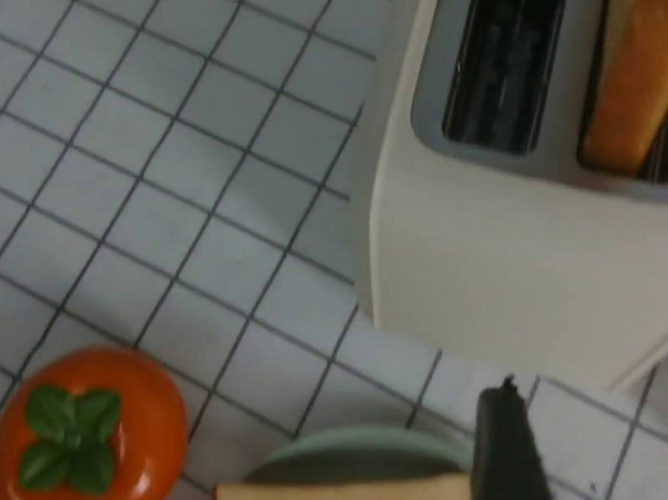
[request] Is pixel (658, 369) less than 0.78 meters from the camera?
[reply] yep
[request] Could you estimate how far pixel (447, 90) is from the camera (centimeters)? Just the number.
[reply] 23.8
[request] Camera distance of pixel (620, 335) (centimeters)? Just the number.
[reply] 23.9
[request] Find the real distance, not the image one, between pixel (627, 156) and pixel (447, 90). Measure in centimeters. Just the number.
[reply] 5.9
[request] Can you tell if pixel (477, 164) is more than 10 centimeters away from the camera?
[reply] yep
